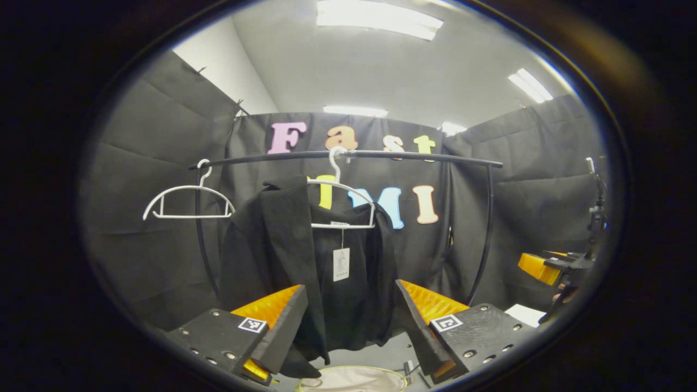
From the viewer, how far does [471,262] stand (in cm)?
81.4

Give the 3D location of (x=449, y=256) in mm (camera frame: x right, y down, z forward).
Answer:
(638, 410, 909)

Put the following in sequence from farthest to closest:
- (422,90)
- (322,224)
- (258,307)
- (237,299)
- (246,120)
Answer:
(422,90), (246,120), (322,224), (237,299), (258,307)

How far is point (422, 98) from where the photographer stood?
237.4 cm

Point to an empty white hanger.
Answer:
(188, 201)

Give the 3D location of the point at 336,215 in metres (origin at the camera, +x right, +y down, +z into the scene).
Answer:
(-0.027, 0.046, 0.408)

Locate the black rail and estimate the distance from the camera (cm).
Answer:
(348,154), 38.8 cm

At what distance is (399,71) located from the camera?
1.843m

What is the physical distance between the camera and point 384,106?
109.33 inches

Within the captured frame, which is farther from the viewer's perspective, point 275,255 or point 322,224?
point 322,224

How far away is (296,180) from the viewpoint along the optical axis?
284mm

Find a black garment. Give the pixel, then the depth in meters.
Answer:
(305, 261), 0.250 meters

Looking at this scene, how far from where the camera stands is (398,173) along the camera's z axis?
1054 mm

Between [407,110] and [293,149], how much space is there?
105.83 inches

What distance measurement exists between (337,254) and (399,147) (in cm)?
107.0

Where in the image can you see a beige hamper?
[354,379]

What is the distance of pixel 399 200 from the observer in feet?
3.329

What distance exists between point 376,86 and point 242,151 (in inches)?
95.48

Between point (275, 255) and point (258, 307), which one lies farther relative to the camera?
point (275, 255)

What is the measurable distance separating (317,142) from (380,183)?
589 mm

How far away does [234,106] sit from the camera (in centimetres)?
109.1
